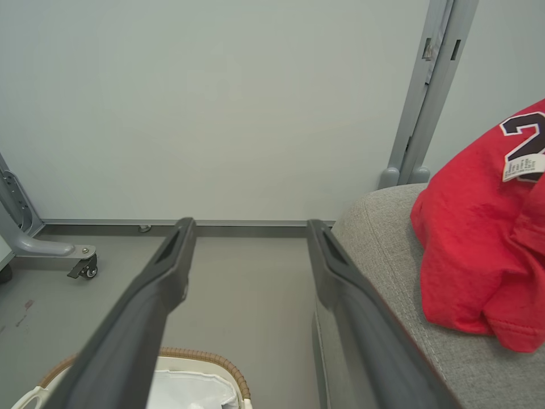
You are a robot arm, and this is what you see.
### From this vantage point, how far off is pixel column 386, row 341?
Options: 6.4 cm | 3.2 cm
6.4 cm

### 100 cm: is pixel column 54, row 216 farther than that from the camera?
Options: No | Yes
No

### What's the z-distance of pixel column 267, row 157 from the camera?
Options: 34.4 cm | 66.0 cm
66.0 cm

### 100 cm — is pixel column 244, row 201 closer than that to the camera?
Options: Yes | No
Yes

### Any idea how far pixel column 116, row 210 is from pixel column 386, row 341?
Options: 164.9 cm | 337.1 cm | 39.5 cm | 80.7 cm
80.7 cm

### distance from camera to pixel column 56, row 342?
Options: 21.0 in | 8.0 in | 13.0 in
21.0 in

